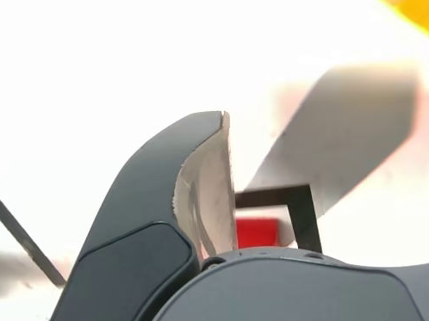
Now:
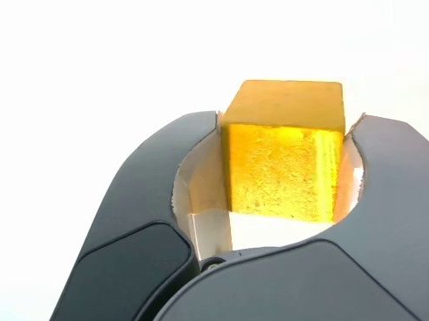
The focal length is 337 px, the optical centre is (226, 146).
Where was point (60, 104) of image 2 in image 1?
out of view
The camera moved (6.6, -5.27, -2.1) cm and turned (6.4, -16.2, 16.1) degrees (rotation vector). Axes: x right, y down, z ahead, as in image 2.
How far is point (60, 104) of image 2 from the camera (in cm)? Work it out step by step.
In image 1: out of view, so can't triangulate
Estimated depth: about 20.7 cm
